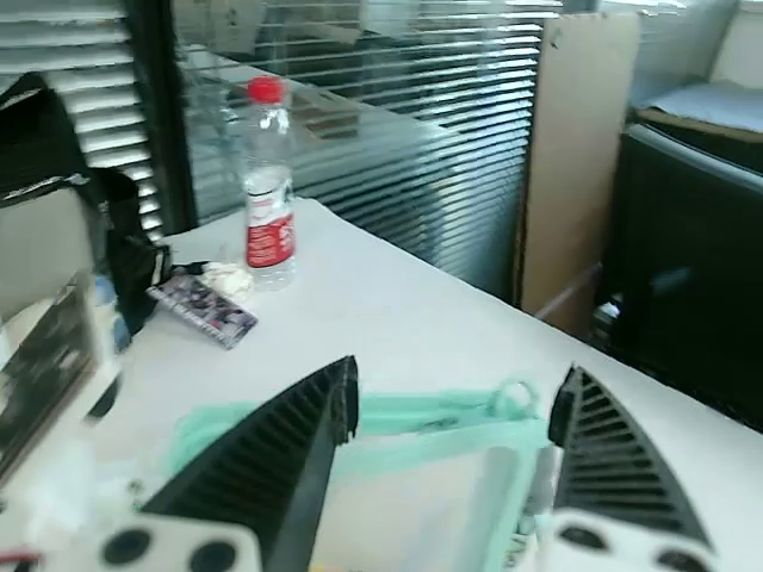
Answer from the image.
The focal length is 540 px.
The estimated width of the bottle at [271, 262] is 0.050 m.
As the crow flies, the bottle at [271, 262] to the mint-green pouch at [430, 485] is 0.294 m.
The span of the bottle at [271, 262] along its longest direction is 0.217 m.
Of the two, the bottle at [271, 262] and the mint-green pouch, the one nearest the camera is the mint-green pouch.
